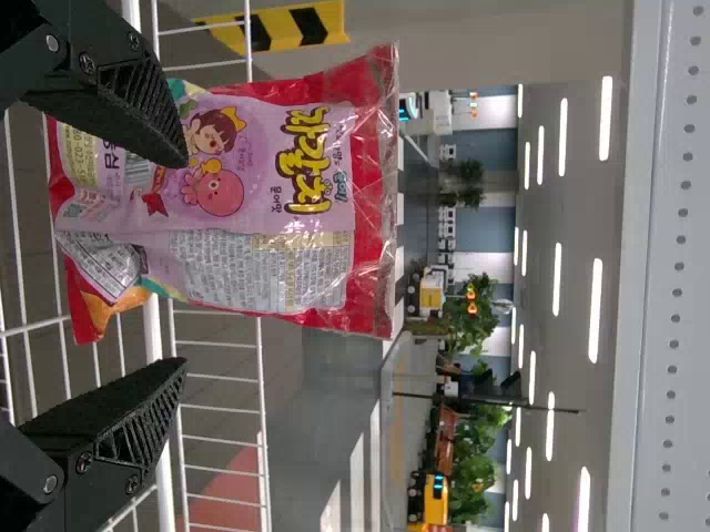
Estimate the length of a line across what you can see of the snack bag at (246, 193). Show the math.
Real size ≈ 20.9 cm
Edges: (50, 196), (395, 191)
Size in pixels = √((395 - 50)² + (196 - 191)²) = 345 px
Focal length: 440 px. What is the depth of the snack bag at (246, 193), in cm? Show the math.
Depth = focal length · real size / size in pixels = 440 · 20.9 / 345 = 26.7 cm
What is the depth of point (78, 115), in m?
0.13
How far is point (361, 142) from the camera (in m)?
0.25
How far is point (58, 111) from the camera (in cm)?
12.9
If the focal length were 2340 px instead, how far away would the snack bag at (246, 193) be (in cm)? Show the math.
Depth = focal length · real size / size in pixels = 2340 · 20.9 / 345 = 141.8 cm
